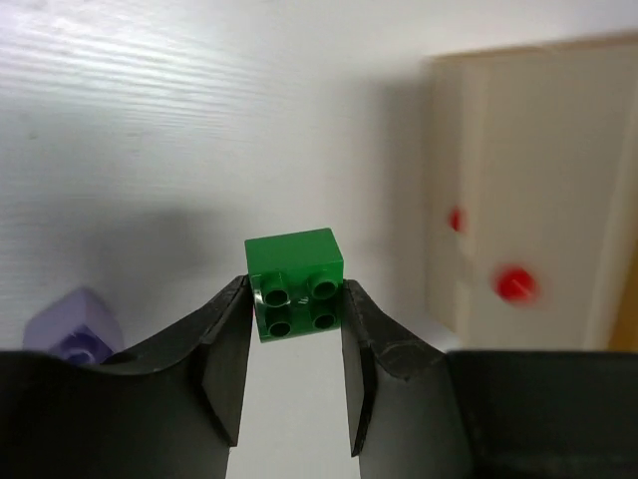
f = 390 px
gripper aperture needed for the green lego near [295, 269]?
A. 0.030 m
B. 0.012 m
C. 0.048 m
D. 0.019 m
A.
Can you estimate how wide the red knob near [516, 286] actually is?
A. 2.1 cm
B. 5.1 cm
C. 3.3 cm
A.
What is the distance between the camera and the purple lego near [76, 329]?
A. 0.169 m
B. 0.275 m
A.
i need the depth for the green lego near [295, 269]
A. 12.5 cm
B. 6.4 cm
A.
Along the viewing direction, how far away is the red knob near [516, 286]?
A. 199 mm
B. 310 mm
A.
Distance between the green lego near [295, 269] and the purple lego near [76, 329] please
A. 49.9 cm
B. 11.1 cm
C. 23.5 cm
B.
